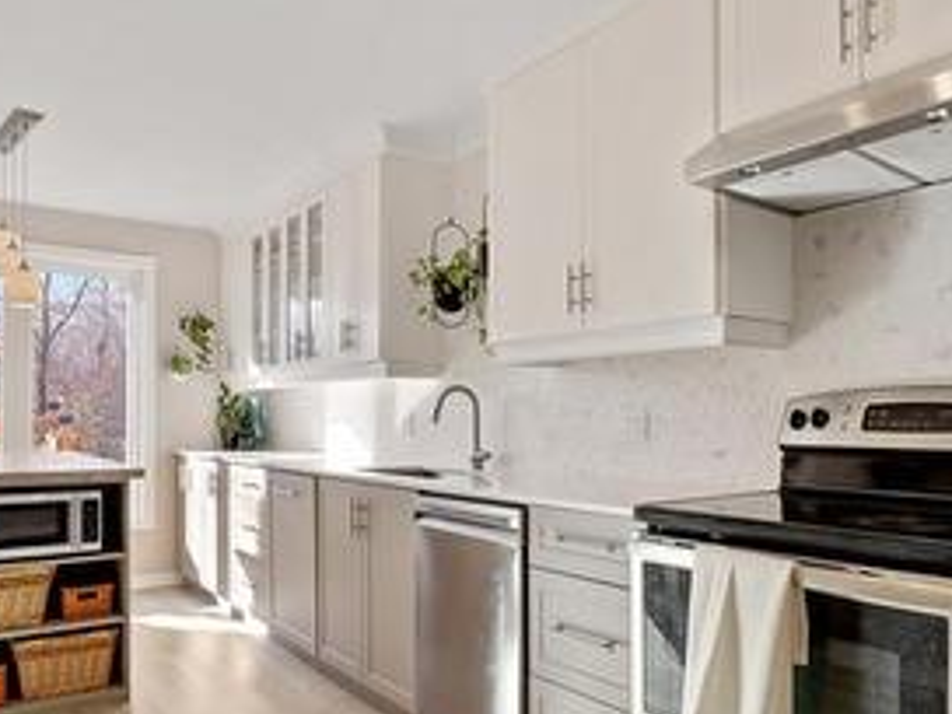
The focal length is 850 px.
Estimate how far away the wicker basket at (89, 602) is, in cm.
341.6
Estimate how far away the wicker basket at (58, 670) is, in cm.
334.0
